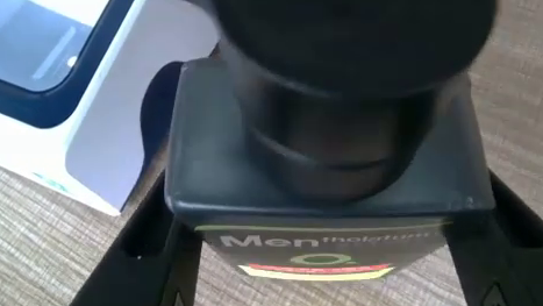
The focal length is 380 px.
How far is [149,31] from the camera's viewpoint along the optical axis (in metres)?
0.148

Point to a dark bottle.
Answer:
(328, 148)

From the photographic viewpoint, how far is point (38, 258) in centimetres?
17.7

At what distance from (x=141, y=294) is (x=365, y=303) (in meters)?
0.108

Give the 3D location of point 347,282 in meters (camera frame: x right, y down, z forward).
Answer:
(0.032, 0.054, 0.156)

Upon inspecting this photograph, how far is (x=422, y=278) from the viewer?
154 mm

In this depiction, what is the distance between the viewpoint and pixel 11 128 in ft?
0.444

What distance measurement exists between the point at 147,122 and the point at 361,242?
0.111 meters

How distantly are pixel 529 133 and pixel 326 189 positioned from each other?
0.516 ft

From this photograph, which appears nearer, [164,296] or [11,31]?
[164,296]

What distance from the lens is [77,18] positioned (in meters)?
0.150

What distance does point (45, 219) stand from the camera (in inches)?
7.23

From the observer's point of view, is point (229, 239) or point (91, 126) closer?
point (229, 239)

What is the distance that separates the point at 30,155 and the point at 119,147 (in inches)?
1.18

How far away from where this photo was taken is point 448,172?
0.074 metres

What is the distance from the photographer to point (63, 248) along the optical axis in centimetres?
17.7

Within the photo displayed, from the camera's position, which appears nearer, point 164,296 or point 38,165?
point 164,296

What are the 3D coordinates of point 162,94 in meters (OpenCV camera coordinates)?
(-0.047, -0.025, 0.165)
